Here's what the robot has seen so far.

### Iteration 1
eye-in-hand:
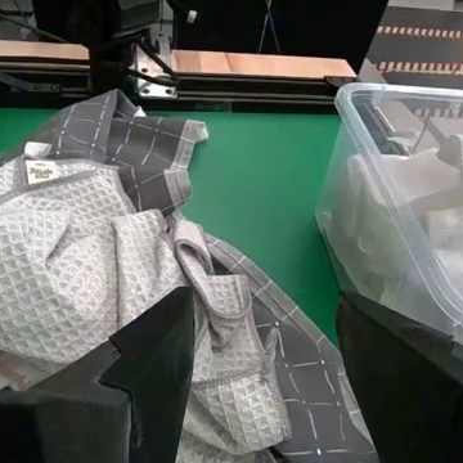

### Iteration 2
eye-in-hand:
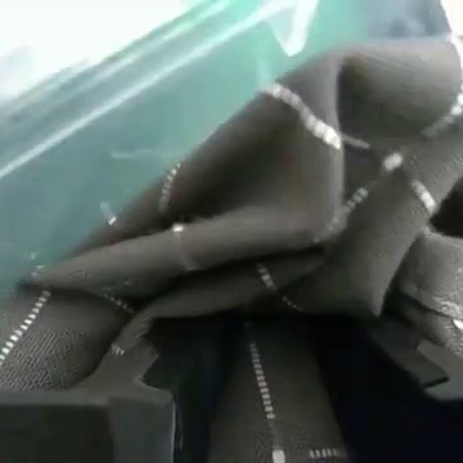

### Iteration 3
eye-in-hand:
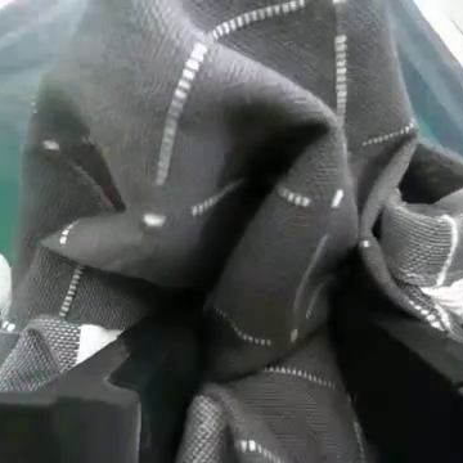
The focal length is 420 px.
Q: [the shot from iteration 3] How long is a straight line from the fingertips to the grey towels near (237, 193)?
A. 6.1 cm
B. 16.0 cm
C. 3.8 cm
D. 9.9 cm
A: C.
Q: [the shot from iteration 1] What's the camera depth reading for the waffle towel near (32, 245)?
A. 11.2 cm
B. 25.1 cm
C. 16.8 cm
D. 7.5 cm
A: B.
